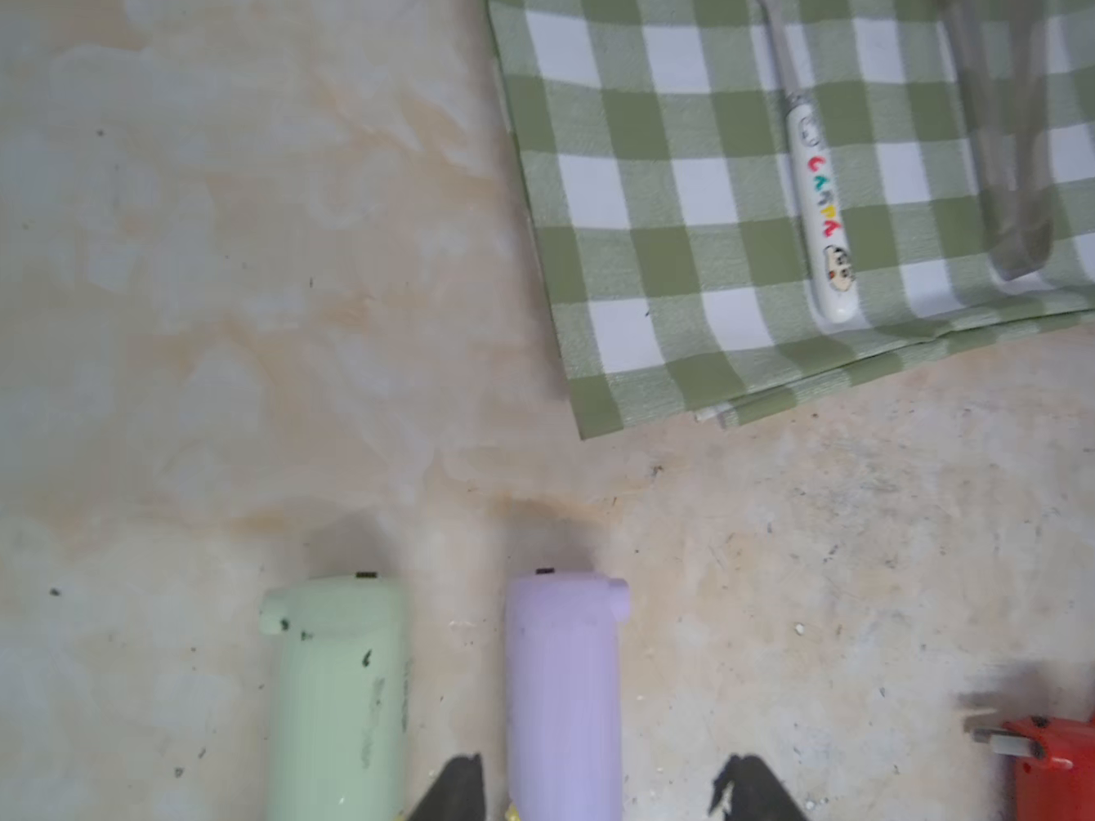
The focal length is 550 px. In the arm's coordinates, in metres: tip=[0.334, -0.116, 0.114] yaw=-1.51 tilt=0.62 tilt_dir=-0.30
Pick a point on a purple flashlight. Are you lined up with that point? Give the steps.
Purple flashlight: pixel (562, 707)
Spot straight below the gripper: (532, 669)
Error right in the picture ≈ 0.009 m
Error up in the picture ≈ -0.011 m
Picture right, in the arm's axes = (cos(yaw), sin(yaw)) = (cos(-1.51), sin(-1.51)) = (0.061, -0.998)
Picture up, in the arm's axes = (-sin(yaw), cos(yaw)) = (0.998, 0.061)
Move = error right × picture right + error up × picture up = 0.009 × (0.061, -0.998) + (-0.011) × (0.998, 0.061) = (-0.010, -0.010) m
Goal = tip + move = (0.334, -0.116) + (-0.010, -0.010) = (0.324, -0.126) m
Length of the move = √((-0.010)² + (-0.010)²) = 0.014 m
Lined up (within 0.02 m)? 0.014 < 0.02, so yes
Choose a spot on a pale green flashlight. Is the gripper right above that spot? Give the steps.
Pale green flashlight: pixel (334, 723)
Spot straight below the gripper: (532, 669)
Error right in the picture ≈ -0.054 m
Error up in the picture ≈ -0.010 m
Picture right, in the arm's axes = (cos(yaw), sin(yaw)) = (cos(-1.51), sin(-1.51)) = (0.061, -0.998)
Picture up, in the arm's axes = (-sin(yaw), cos(yaw)) = (0.998, 0.061)
Move = error right × picture right + error up × picture up = -0.054 × (0.061, -0.998) + (-0.010) × (0.998, 0.061) = (-0.013, 0.053) m
Goal = tip + move = (0.334, -0.116) + (-0.013, 0.053) = (0.321, -0.063) m
Length of the move = √((-0.013)² + 0.053²) = 0.055 m
Lined up (within 0.02 m)? 0.055 ≥ 0.02, so no
